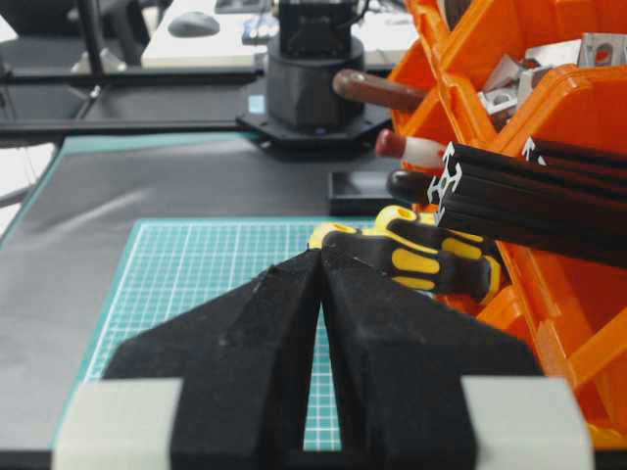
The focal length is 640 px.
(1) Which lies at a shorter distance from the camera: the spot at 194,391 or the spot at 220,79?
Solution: The spot at 194,391.
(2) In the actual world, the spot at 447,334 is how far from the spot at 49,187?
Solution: 60 centimeters.
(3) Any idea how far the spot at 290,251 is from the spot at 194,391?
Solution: 47 centimeters.
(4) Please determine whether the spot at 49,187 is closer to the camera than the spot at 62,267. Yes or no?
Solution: No.
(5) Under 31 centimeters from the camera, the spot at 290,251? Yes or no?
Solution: No.
